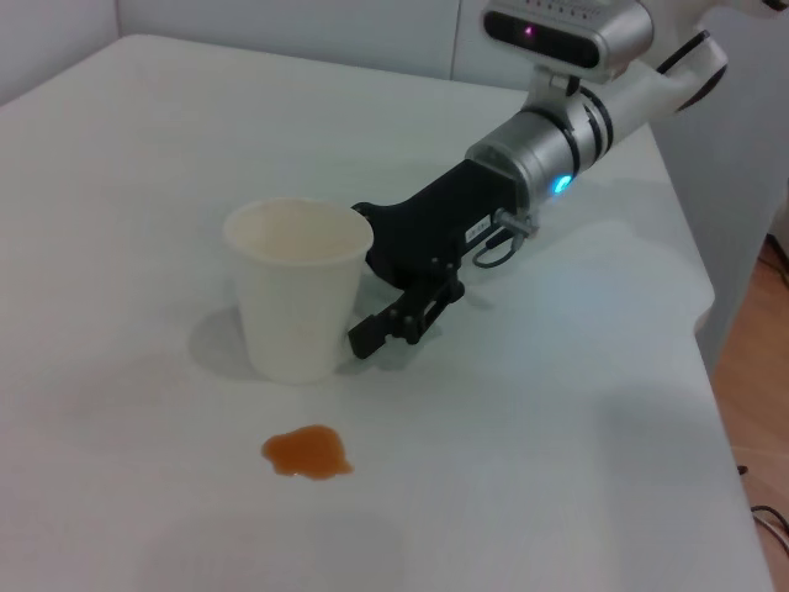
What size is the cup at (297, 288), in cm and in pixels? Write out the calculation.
Physical span ≈ 9.9 cm
Edges: (297, 199), (297, 382)
Span in pixels = 382 − 199 = 183 px
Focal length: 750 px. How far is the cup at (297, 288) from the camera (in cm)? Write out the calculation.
Depth = focal length × physical span / span in pixels = 750 × 9.9 / 183 = 40.6 cm
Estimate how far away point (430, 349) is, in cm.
43.8
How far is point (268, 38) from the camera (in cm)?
87.2
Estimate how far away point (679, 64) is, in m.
0.48
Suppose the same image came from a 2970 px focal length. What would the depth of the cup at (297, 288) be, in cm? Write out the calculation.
Depth = focal length × physical span / span in pixels = 2970 × 9.9 / 183 = 160.7 cm
